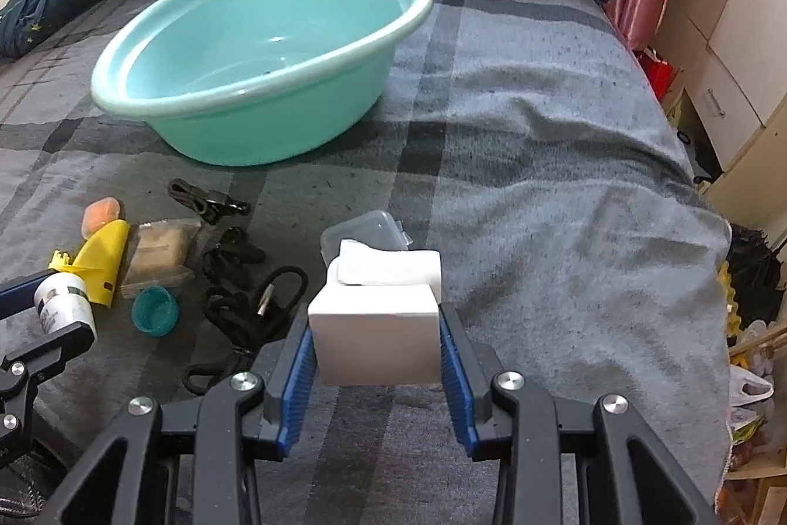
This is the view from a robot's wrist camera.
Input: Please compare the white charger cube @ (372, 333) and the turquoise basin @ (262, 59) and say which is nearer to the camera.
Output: the white charger cube
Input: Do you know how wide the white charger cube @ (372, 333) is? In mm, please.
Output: 38 mm
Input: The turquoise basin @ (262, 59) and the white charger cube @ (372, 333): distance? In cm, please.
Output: 32.5 cm
